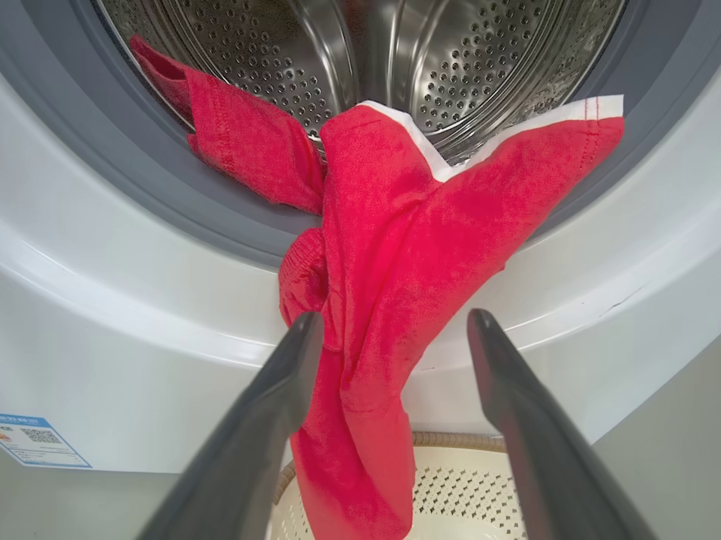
Camera distance of the spot at pixel x=415, y=109? Report lengths in inches.

21

The spot at pixel x=219, y=116 is how far from the camera? Report lengths in inches.

10

Estimate depth: the spot at pixel x=203, y=157. Report lengths in inches.

10

nearer the camera? the spot at pixel x=228, y=128 or the spot at pixel x=640, y=117

spot at pixel x=640, y=117

What's the camera depth reading for the spot at pixel x=713, y=289? Report lengths in inches.

9

Please tell me the depth of the spot at pixel x=561, y=365 as seen from the camera. Report lengths in inches.

12

